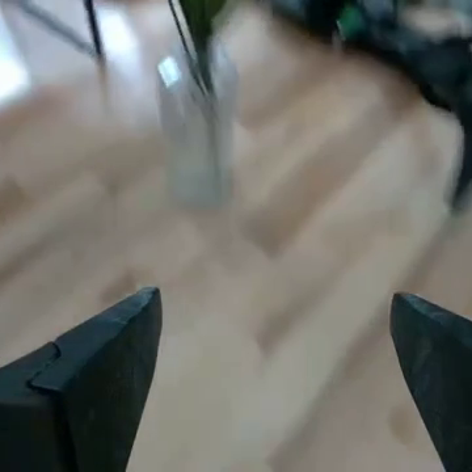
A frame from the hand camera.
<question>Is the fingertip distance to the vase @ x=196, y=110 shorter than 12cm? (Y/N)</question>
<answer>N</answer>
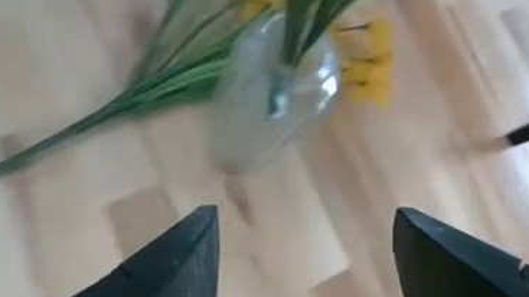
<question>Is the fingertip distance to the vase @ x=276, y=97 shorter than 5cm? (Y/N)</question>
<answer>N</answer>
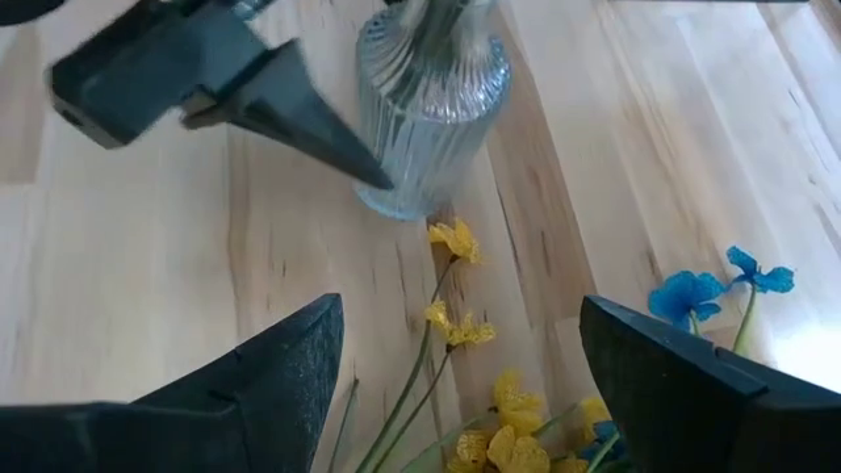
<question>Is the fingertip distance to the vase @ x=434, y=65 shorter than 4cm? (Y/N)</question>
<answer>N</answer>
